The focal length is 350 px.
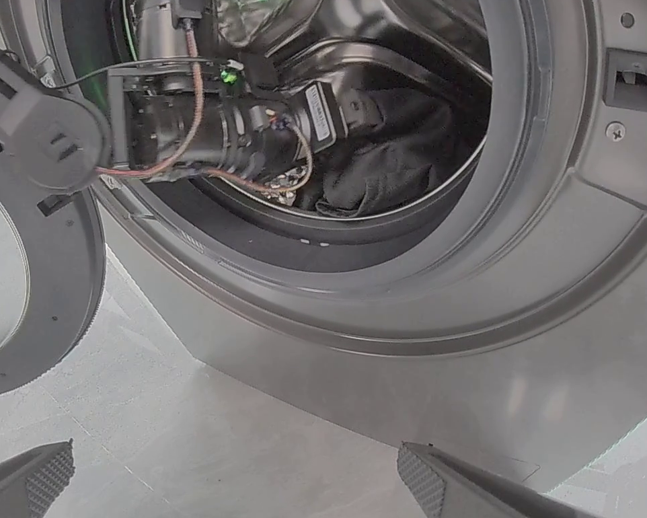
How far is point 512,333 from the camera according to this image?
0.217 meters

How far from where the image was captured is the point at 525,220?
169mm

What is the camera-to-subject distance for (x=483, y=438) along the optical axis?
12.82 inches

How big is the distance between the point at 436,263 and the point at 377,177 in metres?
0.135

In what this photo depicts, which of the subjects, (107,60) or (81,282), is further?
(81,282)

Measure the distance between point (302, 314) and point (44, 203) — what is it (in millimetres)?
271

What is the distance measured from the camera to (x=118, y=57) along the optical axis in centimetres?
25.1

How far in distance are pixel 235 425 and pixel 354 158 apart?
440 millimetres

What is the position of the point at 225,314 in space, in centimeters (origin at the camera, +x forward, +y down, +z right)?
(38.3, 6.3, -10.9)

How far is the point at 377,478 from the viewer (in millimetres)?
434

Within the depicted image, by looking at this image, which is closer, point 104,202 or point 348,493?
point 104,202

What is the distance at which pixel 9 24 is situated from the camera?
0.185m

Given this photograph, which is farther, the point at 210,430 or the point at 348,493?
the point at 210,430

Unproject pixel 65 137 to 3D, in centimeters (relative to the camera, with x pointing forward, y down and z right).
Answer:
(14.2, -6.6, -12.8)

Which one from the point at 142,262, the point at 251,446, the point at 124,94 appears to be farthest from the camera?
the point at 251,446

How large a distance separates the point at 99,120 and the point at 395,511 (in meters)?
0.517

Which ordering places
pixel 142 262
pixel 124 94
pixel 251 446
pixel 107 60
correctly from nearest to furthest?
pixel 124 94
pixel 107 60
pixel 142 262
pixel 251 446

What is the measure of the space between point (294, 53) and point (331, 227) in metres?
0.280

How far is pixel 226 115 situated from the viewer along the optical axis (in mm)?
201

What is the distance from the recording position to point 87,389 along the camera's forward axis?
1.976ft

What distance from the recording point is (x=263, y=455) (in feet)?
1.564

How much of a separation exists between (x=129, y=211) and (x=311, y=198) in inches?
7.72

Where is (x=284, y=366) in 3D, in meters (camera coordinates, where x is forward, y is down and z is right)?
(0.414, 0.131, -0.044)
